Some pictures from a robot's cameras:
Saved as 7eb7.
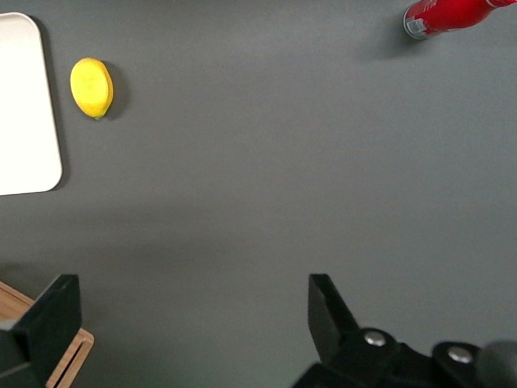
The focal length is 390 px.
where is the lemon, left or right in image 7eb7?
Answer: left
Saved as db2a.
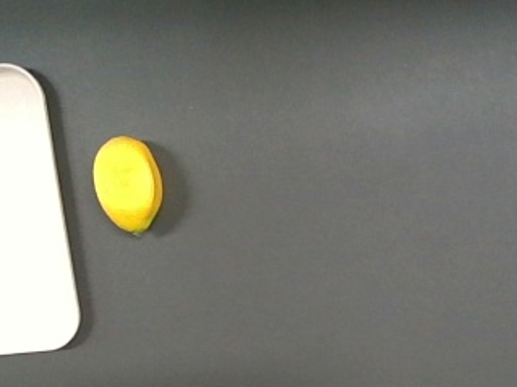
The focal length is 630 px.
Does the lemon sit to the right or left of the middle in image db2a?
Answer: left
